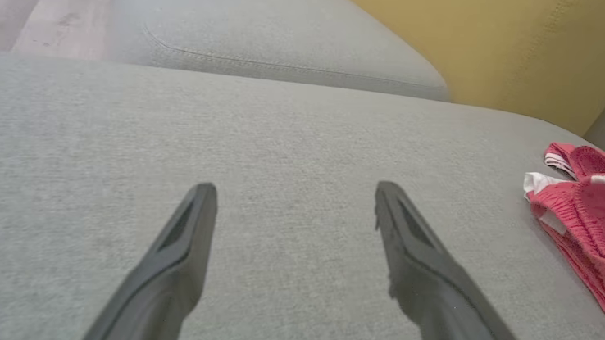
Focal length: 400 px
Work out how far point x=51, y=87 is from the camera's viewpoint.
~27.2 cm
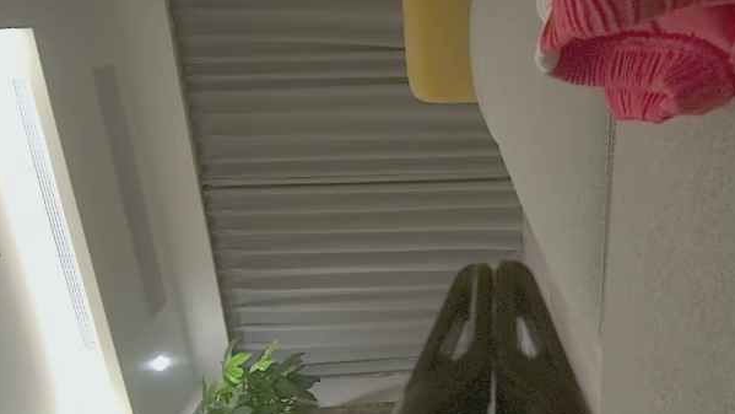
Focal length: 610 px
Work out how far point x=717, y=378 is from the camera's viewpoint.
~21.7 cm
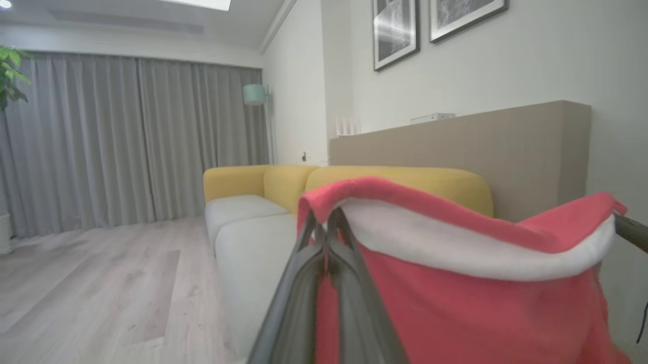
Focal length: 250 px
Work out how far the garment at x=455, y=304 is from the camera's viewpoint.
~12.2 cm
